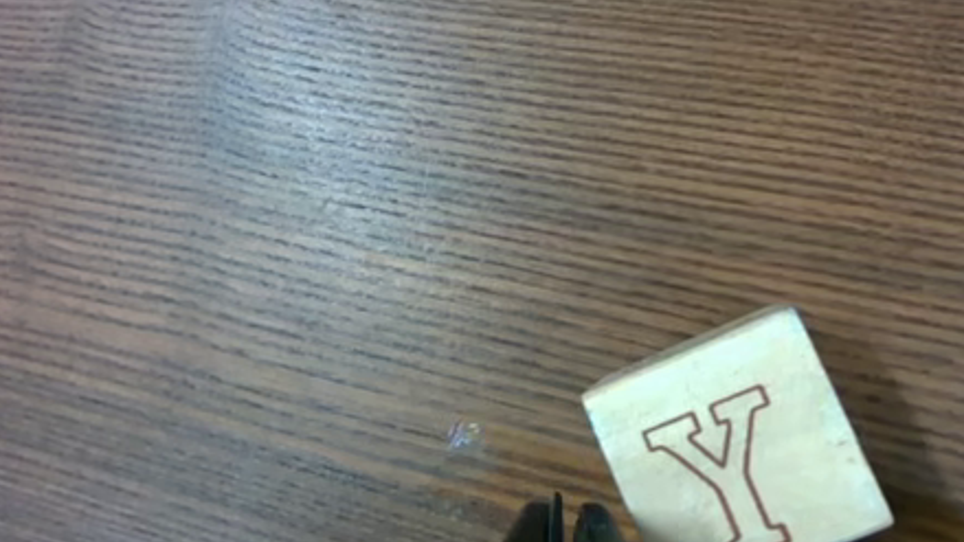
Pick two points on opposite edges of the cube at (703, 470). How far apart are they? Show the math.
Physical size ≈ 3.0 cm
Opposite edges: (626, 504), (841, 410)
Apparent size = √((841 - 626)² + (504 - 410)²) = 235 px
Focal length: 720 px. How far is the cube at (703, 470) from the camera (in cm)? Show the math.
Distance = focal length · physical size / apparent size = 720 · 3.0 / 235 = 9.2 cm
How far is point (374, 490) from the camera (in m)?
0.131
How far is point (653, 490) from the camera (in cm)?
9.2
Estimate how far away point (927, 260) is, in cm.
11.5
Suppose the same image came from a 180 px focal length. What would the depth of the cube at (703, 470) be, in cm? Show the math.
Distance = focal length · physical size / apparent size = 180 · 3.0 / 235 = 2.3 cm
